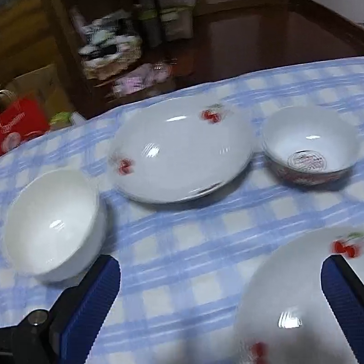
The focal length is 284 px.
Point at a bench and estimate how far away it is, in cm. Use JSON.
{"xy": [179, 250], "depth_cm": 27.3}
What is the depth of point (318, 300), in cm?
23.4
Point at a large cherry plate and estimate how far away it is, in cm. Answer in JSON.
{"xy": [179, 158], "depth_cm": 35.9}
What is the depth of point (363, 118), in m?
0.367
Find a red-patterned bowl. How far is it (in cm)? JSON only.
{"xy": [310, 146], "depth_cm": 34.3}
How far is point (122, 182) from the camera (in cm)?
32.6
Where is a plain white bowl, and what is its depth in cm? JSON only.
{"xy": [56, 226], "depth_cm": 30.6}
